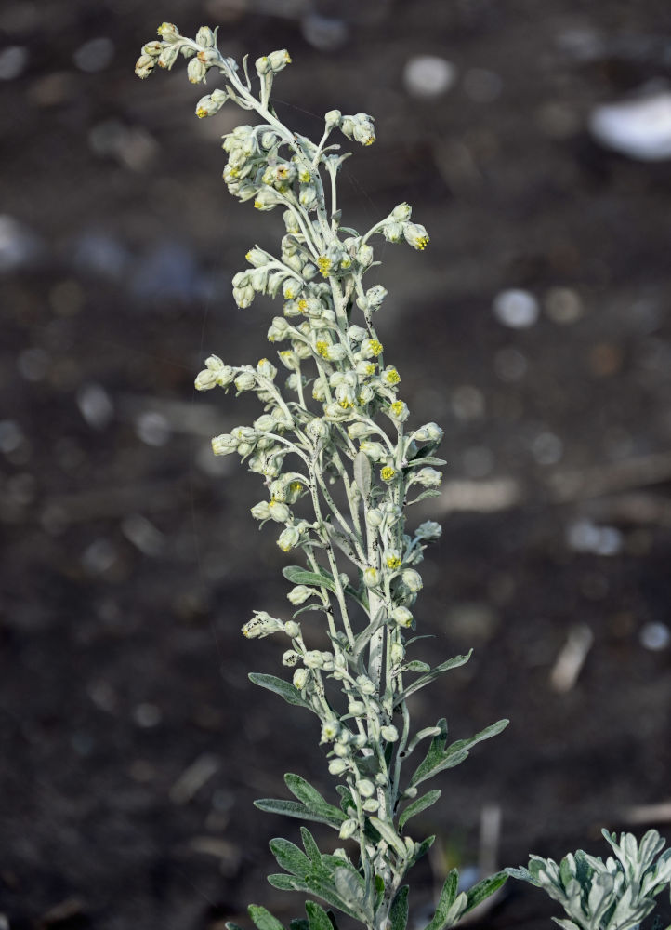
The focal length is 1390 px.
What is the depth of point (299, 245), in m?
0.377
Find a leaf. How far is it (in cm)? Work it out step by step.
Position in the image: (452, 750)
Opposite edges: (410, 780), (507, 720)
Size in the image = √((507 - 410)² + (780 - 720)²) = 114 px
Physical size ≈ 3.2 cm
Depth = focal length · physical size / size in the image = 1390 · 3.2 / 114 = 39.0 cm
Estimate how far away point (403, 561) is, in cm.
37.3
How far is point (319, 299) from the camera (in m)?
0.368
